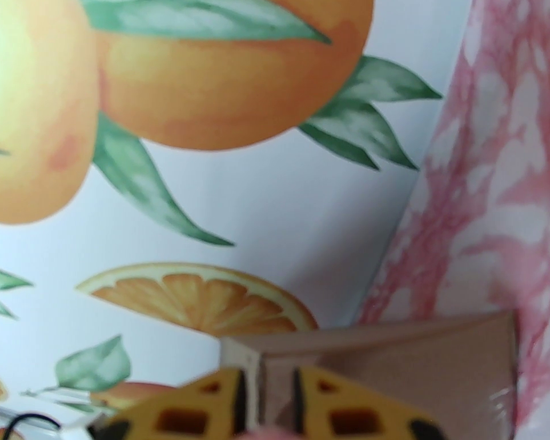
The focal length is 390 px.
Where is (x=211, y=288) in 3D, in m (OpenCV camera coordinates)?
(-0.076, 0.083, 0.448)

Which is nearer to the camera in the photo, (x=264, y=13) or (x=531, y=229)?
(x=531, y=229)

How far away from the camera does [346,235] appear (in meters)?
0.418

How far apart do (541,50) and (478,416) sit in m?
0.239

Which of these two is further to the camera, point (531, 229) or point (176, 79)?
point (176, 79)

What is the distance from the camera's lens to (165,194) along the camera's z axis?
362mm

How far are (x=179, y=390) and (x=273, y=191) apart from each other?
0.306 m

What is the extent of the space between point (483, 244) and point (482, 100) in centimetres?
11.1

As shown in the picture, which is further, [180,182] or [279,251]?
[279,251]

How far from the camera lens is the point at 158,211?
37.3cm

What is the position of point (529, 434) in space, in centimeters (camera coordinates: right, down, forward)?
(16.4, 14.2, 16.7)

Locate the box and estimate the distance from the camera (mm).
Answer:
[416, 359], 174 mm

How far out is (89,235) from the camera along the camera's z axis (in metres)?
0.381

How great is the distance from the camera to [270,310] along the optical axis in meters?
0.481

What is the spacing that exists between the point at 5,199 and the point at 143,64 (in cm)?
22.7

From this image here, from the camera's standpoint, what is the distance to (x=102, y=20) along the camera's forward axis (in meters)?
0.253

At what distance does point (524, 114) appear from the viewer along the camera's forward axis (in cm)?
20.8

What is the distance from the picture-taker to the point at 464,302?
0.266 meters
